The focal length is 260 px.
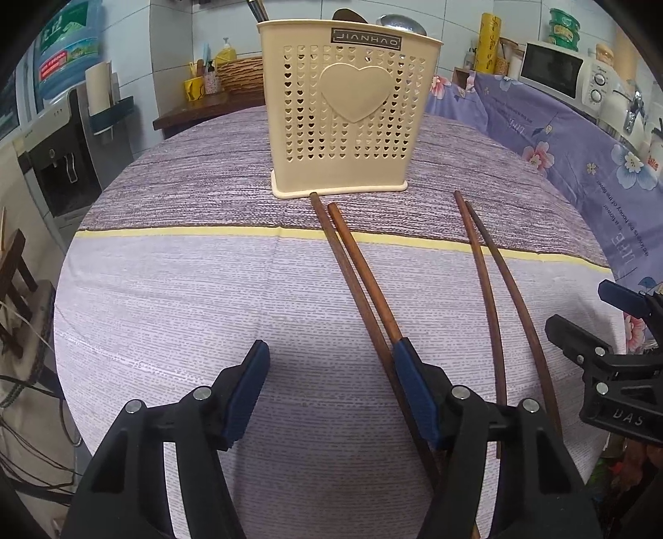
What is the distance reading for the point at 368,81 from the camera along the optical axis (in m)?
0.146

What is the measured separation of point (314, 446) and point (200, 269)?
13.3 cm

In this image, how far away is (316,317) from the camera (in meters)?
0.141

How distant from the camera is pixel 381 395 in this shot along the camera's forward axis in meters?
0.113

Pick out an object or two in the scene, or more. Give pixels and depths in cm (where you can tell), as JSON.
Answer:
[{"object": "water dispenser", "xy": [62, 145]}, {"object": "microwave", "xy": [559, 70]}, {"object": "cream perforated utensil holder", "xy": [350, 120], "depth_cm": 17.2}]

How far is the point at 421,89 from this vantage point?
0.156 m

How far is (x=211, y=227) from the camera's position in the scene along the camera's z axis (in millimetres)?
189

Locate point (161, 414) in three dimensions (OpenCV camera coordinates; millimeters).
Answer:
(-58, 46, 63)

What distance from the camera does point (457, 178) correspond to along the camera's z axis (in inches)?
10.74

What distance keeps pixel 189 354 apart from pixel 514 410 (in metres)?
0.154

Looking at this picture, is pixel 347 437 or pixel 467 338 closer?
pixel 347 437

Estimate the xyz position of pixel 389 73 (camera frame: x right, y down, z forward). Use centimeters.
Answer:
(4.3, -15.4, 14.2)

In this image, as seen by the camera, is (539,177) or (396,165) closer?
(396,165)

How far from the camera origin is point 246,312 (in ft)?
0.460

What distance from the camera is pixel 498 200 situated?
0.819ft

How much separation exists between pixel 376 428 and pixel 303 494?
0.046 m

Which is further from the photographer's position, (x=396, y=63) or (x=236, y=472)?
(x=396, y=63)

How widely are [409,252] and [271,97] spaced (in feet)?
0.505
